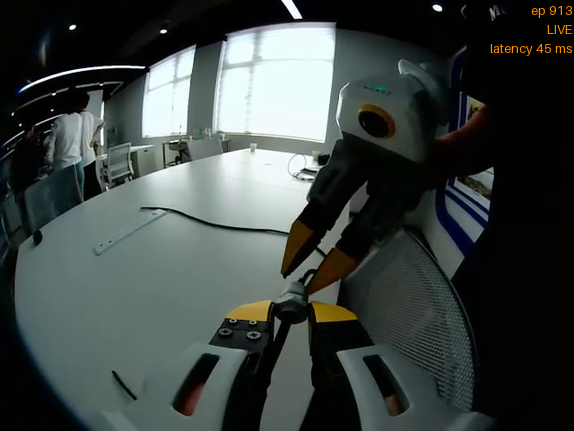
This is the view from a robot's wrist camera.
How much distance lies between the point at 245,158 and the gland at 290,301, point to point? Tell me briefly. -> About 5.1 feet apart.
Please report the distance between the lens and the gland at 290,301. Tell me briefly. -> The gland at 290,301 sits about 0.3 feet away.
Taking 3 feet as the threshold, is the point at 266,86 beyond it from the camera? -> Yes.
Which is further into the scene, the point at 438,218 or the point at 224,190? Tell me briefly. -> It would be the point at 438,218.
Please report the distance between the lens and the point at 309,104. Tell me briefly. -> 7.1 feet, roughly.
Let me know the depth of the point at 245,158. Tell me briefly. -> Close to 5.0 feet.
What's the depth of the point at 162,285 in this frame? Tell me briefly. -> It's roughly 1.0 feet from the lens.
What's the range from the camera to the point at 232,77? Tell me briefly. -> 7.4 feet.
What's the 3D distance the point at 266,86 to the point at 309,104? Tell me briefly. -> Roughly 2.3 feet.
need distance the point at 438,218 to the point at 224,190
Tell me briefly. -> About 7.0 feet, straight-line.
